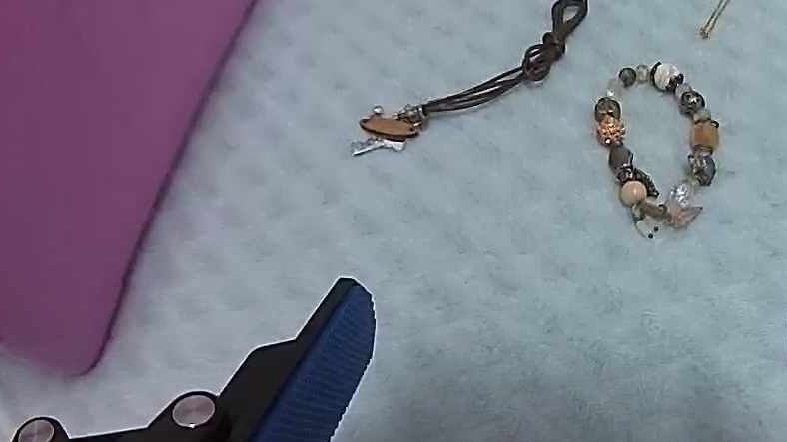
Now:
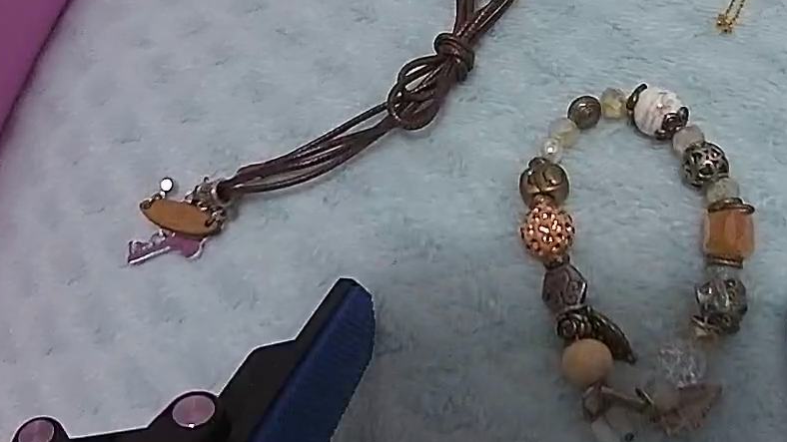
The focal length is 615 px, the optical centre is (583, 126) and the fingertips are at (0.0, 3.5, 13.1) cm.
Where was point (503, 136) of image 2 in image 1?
[583, 88]
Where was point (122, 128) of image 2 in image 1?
[333, 80]
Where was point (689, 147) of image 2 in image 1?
[684, 93]
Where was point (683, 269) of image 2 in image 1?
[681, 151]
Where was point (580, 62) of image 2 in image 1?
[624, 51]
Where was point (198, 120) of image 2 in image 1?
[392, 77]
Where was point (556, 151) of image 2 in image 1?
[613, 94]
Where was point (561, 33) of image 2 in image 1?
[613, 35]
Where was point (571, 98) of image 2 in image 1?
[620, 69]
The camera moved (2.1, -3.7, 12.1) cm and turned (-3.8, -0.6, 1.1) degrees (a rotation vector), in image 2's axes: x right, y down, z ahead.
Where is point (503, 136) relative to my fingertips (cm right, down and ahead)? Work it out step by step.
Match in image 1: (583, 88)
Lens distortion: small
Corrected for the turn = (583, 88) rotated by (3.8, 0.6, -1.1) degrees = (588, 47)
Disparity in y = 47 - 136 = -89 px
Pixels from centre = 47 - 126 = -79 px
Depth = (focal length * move down - pixels from centre * move ahead) / disparity = (615 * (-3.7) - (-79) * 12.1) / (-89) = (-2275.5 - (-955.9)) / (-89) = -1319.6 / (-89) = 14.8 cm
Right of the camera = (x - centre x) * depth / focal length = (503 - 583) * 14.8 / 615 = -1.9 cm
Down from the camera = (y - centre y) * depth / focal length = (136 - 126) * 14.8 / 615 = 0.2 cm
From the fingertips = (right, down, depth) - fingertips = (-1.9, 0.2, 14.8) - (0.0, 3.5, 13.1) = (-1.9, -3.3, 1.7) cm
Would closing now pinch that exact spot? no
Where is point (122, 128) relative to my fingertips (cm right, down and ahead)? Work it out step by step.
Match in image 1: (333, 80)
Lens distortion: too large to triangulate
Estimated depth ≈ 14.2 cm
Right of the camera ≈ -13.4 cm
Down from the camera ≈ 0.1 cm
From the fingertips = (right, down, depth) - fingertips = (-13.4, 0.1, 14.2) - (0.0, 3.5, 13.1) = (-13.4, -3.4, 1.1) cm
Would closing now pinch that exact spot? no
